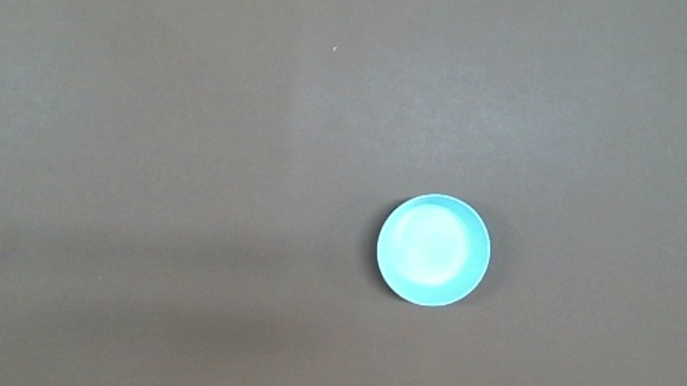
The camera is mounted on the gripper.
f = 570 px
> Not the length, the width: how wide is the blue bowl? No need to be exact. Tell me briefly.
The span of the blue bowl from edge to edge is 0.12 m.
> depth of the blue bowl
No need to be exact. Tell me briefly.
The camera is separated from the blue bowl by 0.63 m.
